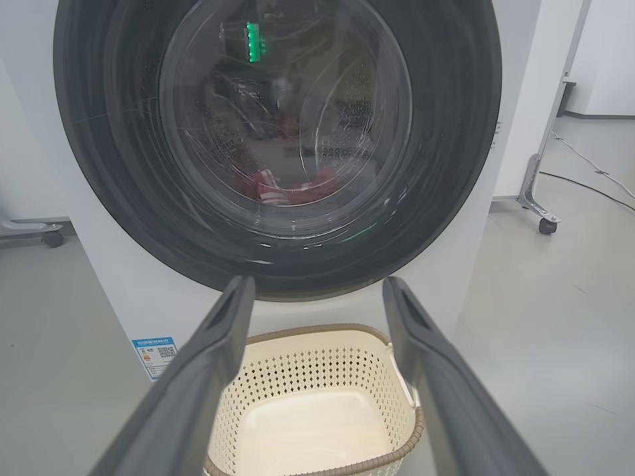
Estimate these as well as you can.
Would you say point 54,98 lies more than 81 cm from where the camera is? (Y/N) N
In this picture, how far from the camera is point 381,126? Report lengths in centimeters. 42 cm
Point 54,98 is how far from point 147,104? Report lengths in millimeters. 88 mm
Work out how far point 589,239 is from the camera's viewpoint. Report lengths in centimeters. 102 cm
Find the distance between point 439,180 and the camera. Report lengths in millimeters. 395 mm
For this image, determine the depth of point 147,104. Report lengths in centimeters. 36 cm
